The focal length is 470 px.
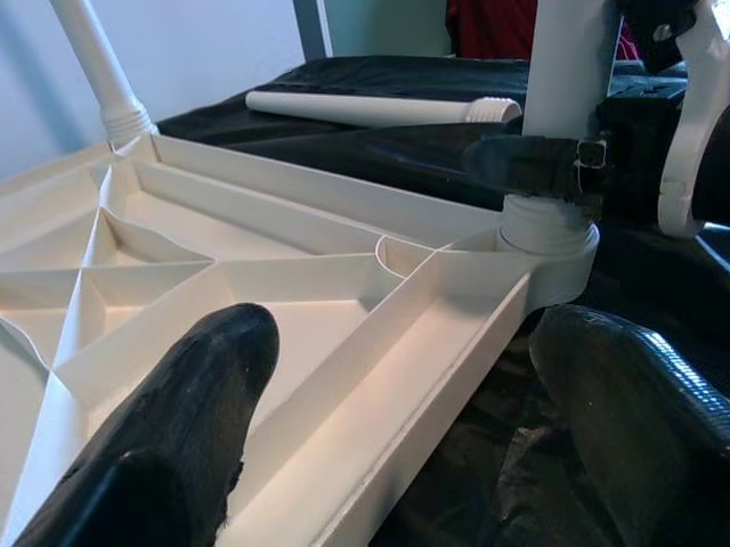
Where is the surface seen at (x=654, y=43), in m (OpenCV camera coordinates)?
(0.104, -0.084, 0.170)

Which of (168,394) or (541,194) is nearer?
(168,394)

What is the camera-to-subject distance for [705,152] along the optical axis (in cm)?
16.0

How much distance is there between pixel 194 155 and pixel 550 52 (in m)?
0.313

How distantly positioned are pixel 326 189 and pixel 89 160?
0.307 metres

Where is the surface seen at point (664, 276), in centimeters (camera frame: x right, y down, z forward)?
(14.5, 0.2, 22.8)

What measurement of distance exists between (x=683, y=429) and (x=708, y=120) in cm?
14.0

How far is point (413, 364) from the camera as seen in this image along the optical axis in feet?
0.662

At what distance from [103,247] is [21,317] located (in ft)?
0.206

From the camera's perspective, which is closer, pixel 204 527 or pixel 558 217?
pixel 204 527

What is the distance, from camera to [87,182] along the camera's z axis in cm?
43.4

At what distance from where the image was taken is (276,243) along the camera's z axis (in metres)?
0.316

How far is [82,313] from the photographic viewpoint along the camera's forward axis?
239mm

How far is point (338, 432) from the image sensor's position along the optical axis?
0.590 ft

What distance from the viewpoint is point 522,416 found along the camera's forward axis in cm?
17.9

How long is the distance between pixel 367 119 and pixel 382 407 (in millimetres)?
322

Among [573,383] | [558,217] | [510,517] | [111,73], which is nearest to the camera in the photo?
[573,383]

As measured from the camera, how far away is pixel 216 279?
244 mm

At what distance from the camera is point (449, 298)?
9.04 inches

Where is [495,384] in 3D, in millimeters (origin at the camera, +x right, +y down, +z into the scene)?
(52, 47, 193)

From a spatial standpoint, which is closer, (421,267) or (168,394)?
(168,394)

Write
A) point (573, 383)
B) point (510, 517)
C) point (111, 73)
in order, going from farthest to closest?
point (111, 73) > point (510, 517) > point (573, 383)

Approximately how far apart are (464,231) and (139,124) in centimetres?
39.9
